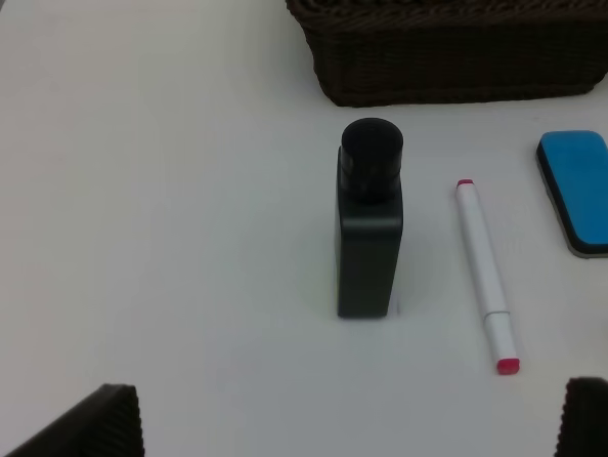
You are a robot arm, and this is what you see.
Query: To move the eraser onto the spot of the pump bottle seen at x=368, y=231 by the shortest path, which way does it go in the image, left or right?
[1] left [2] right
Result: 1
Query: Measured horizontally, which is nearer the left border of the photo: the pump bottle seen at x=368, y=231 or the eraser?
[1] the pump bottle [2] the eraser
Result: 1
